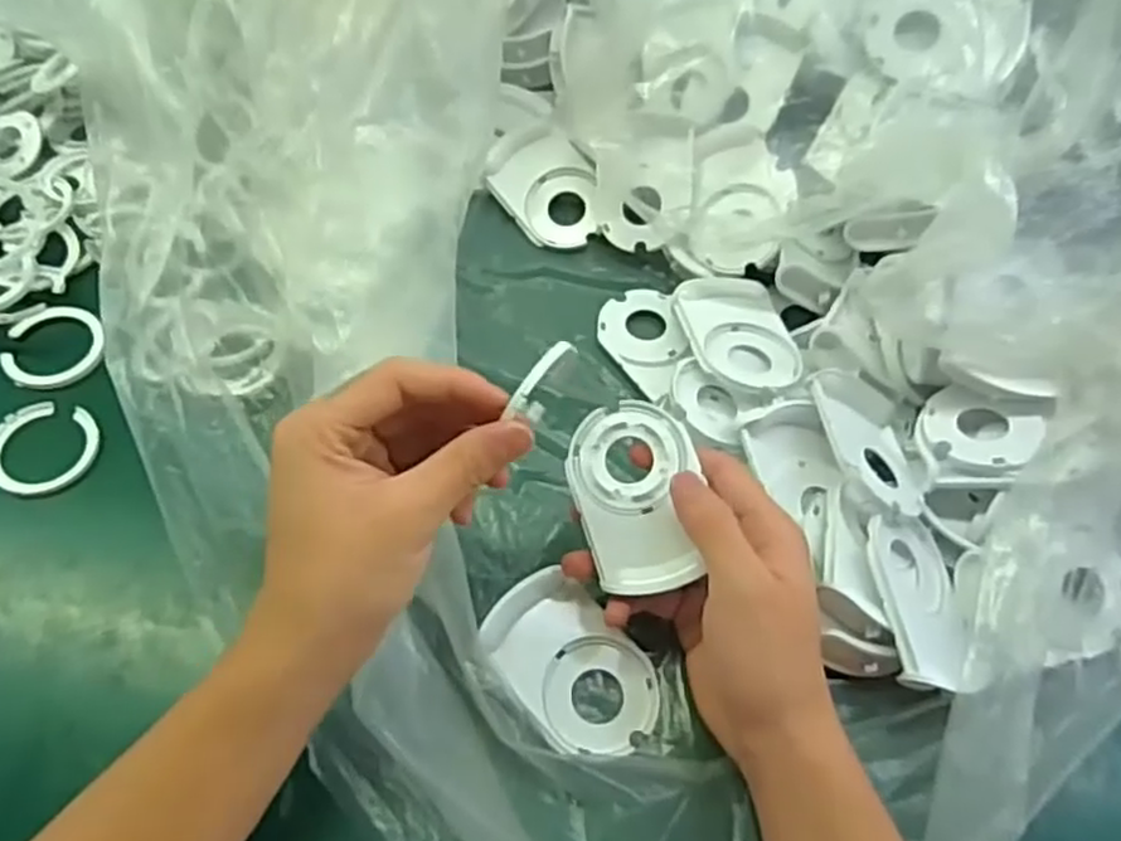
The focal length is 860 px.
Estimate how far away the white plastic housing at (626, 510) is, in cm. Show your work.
Opposite edges: (635, 399), (635, 596)
Physical size ≈ 8.8 cm
Size in the image = 596 - 399 = 197 px
Depth = focal length * physical size / size in the image = 860 * 8.8 / 197 = 38.4 cm
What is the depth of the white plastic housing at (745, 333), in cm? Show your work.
Opposite edges: (676, 287), (797, 381)
Physical size ≈ 8.2 cm
Size in the image = sqrt((797 - 676)^2 + (381 - 287)^2) = 153 px
Depth = focal length * physical size / size in the image = 860 * 8.2 / 153 = 46.1 cm
